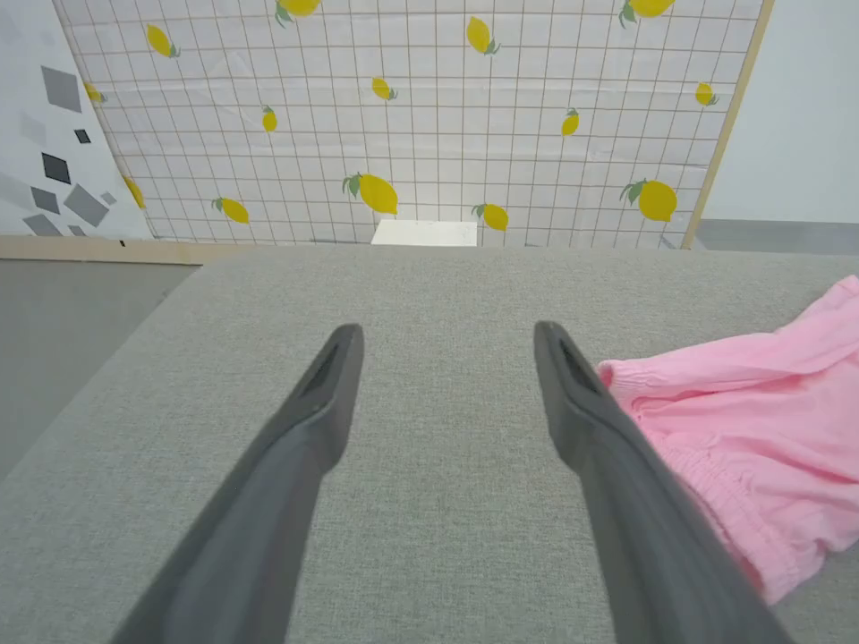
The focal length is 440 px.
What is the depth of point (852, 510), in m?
0.198
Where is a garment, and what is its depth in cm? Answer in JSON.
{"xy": [823, 423], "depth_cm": 23.2}
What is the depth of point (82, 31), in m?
0.793
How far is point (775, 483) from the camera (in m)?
0.196
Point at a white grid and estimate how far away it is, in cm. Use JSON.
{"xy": [462, 141], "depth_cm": 87.0}
